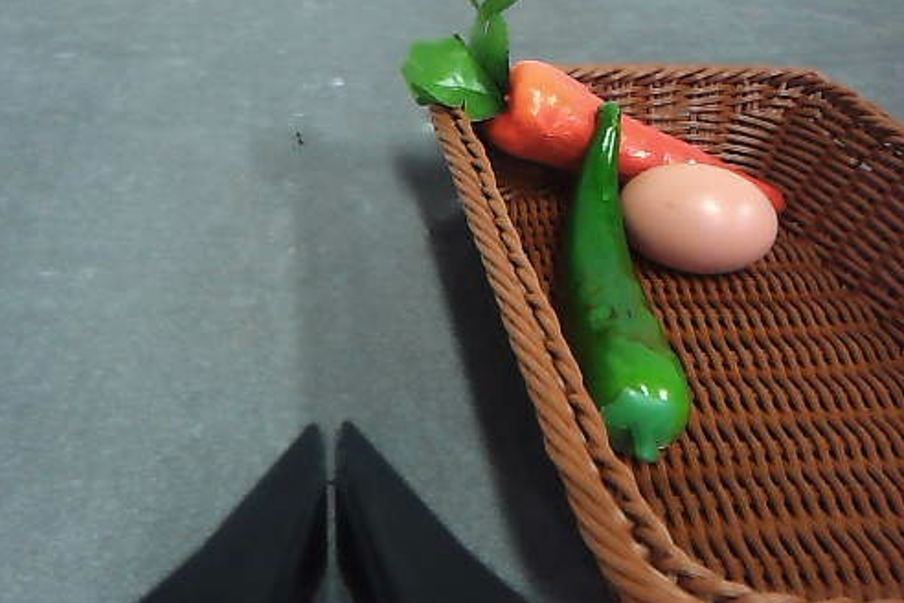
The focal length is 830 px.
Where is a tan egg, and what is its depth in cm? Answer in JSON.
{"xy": [695, 217], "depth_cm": 32.7}
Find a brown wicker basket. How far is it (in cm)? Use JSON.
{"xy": [748, 552], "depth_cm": 23.8}
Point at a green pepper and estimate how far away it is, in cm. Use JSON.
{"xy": [634, 374], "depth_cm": 24.8}
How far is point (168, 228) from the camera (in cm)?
39.5
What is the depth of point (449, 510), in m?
0.262
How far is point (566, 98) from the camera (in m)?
0.360
